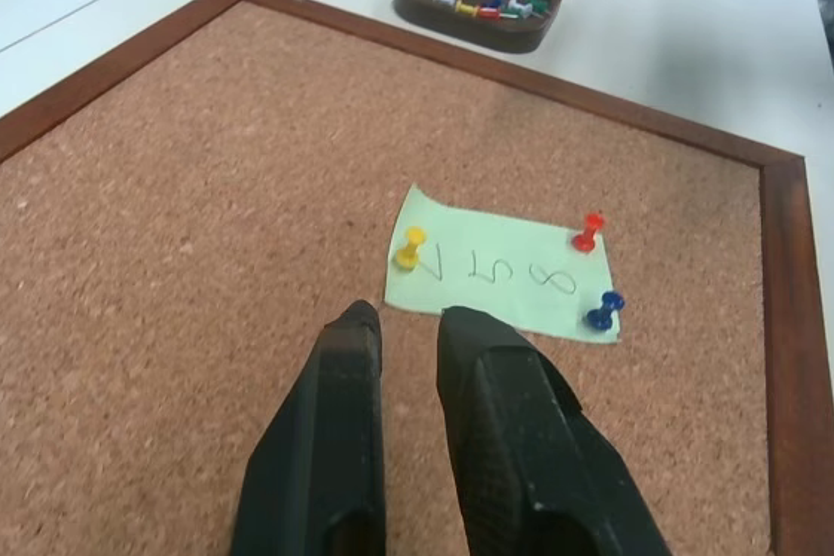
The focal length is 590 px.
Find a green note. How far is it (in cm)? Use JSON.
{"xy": [515, 269], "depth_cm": 19.6}
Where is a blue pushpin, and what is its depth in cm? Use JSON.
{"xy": [601, 317], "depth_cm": 17.9}
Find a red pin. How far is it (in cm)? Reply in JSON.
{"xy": [584, 243], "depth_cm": 20.3}
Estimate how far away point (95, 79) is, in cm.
24.4
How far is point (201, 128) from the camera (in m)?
0.23
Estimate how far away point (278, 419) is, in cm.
7.8
